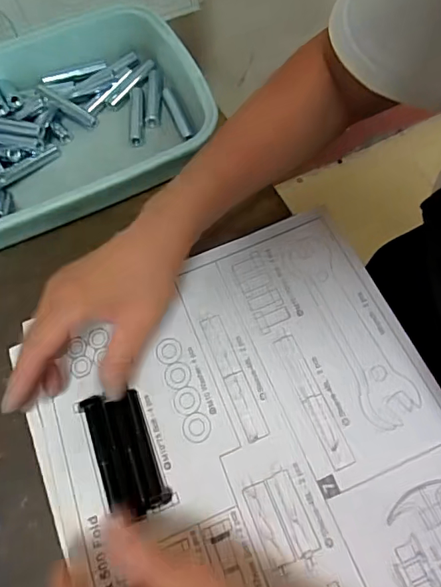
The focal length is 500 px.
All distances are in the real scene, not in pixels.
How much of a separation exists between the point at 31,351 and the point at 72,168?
0.817ft

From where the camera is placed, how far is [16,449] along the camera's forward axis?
15.53 inches

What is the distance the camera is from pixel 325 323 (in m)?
0.396

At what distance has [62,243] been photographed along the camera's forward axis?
466 millimetres

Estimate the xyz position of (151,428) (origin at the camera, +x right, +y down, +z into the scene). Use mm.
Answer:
(-51, 97, 378)

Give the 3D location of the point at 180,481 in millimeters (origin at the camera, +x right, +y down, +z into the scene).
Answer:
(-28, 127, 360)

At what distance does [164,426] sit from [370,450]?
5.75 inches

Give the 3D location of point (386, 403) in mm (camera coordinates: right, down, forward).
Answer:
(119, 77, 370)

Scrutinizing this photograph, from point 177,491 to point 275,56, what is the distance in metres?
0.899

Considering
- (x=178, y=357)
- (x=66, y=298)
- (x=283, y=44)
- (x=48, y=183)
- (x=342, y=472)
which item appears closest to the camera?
(x=66, y=298)

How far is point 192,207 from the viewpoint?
353 mm

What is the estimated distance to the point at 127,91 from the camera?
0.537 metres

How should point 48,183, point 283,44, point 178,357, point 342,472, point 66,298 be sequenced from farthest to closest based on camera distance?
1. point 283,44
2. point 48,183
3. point 178,357
4. point 342,472
5. point 66,298

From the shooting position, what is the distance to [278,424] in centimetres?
37.0

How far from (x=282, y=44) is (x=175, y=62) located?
0.571 meters

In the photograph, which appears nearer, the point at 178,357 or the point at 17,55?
the point at 178,357

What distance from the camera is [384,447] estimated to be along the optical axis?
359 mm

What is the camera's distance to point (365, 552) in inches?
13.28

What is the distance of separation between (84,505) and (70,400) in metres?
0.072

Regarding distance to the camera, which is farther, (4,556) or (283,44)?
(283,44)

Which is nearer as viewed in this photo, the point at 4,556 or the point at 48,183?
the point at 4,556

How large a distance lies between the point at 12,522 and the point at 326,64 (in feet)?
1.331

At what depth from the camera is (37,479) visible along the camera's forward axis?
0.385 metres
